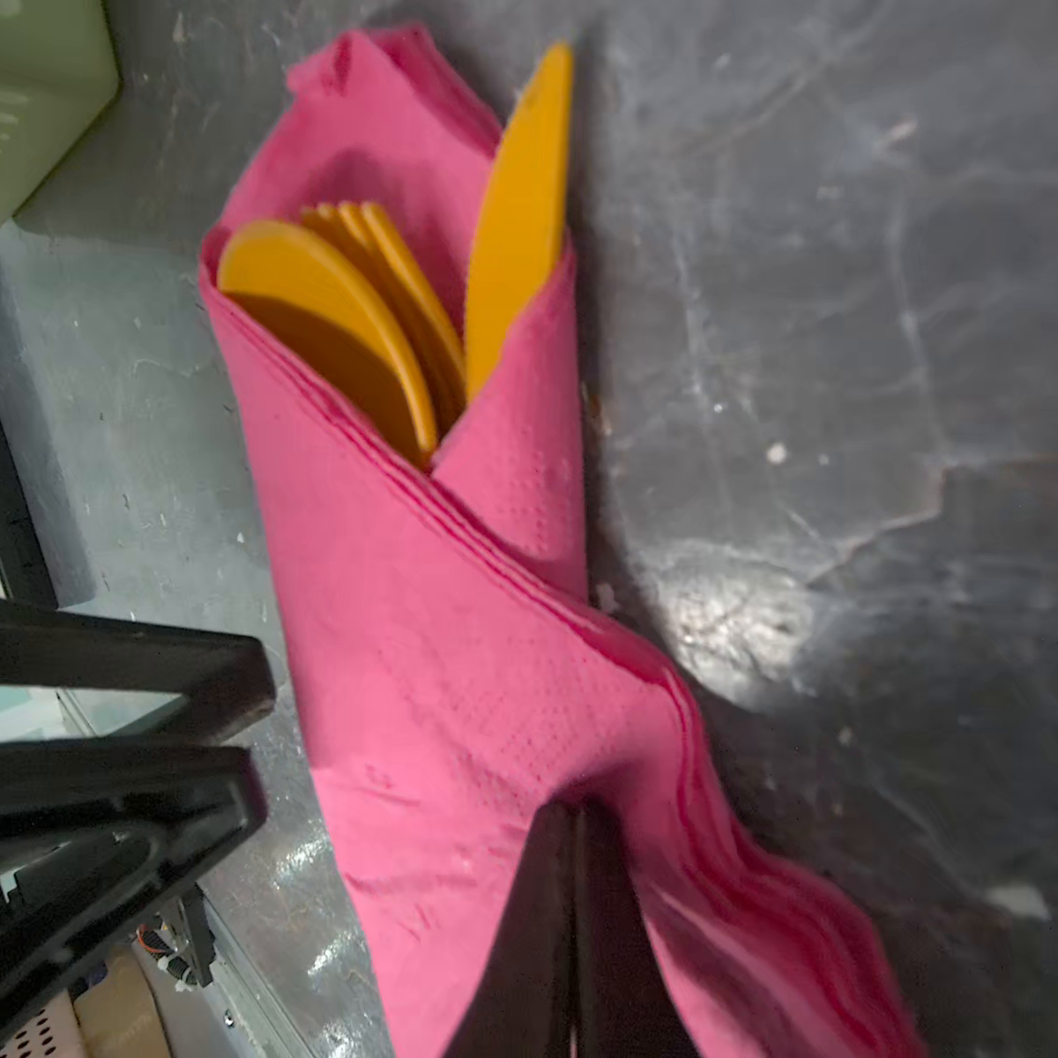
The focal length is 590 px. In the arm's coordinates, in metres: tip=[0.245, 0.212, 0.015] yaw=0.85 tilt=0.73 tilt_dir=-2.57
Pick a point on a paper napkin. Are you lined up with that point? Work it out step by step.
Paper napkin: at (476, 642)
Going straight down, the gripper lands at: (588, 824)
Error right in the image ≈ -0.010 m
Error up in the image ≈ 0.033 m
Image right, in the arm's axes = (cos(yaw), sin(yaw)) = (cos(0.85), sin(0.85)) = (0.660, 0.751)
Image up, in the arm's axes = (-sin(yaw), cos(yaw)) = (-0.751, 0.660)
Move = error right × image right + error up × image up = -0.010 × (0.660, 0.751) + 0.033 × (-0.751, 0.660) = (-0.031, 0.014) m
Goal = tip + move = (0.245, 0.212) + (-0.031, 0.014) = (0.214, 0.226) m
Distance to move = √((-0.031)² + 0.014²) = 0.034 m
Lined up (within 0.02 m)? 0.034 ≥ 0.02, so no
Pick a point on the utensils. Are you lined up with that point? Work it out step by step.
Utensils: at (331, 311)
Going straight down, the gripper lands at: (588, 824)
Error right in the image ≈ -0.028 m
Error up in the image ≈ 0.075 m
Image right, in the arm's axes = (cos(yaw), sin(yaw)) = (cos(0.85), sin(0.85)) = (0.660, 0.751)
Image up, in the arm's axes = (-sin(yaw), cos(yaw)) = (-0.751, 0.660)
Move = error right × image right + error up × image up = -0.028 × (0.660, 0.751) + 0.075 × (-0.751, 0.660) = (-0.075, 0.028) m
Goal = tip + move = (0.245, 0.212) + (-0.075, 0.028) = (0.170, 0.240) m
Distance to move = √((-0.075)² + 0.028²) = 0.080 m
Lined up (within 0.02 m)? 0.080 ≥ 0.02, so no
